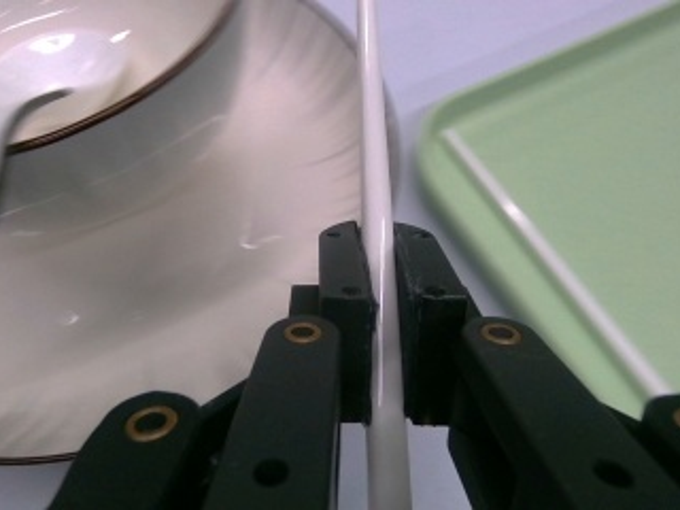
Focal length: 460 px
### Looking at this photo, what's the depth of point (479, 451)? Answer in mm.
Measured from the camera, point (479, 451) is 65 mm away.

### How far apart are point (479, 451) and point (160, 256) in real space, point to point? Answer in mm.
The distance from point (479, 451) to point (160, 256) is 119 mm.

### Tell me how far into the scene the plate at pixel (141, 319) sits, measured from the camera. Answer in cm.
The plate at pixel (141, 319) appears at a camera distance of 14.1 cm.

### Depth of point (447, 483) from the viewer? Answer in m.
From the viewpoint of this photo, point (447, 483) is 0.135 m away.

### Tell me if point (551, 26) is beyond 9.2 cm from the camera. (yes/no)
yes

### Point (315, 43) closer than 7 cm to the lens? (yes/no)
no

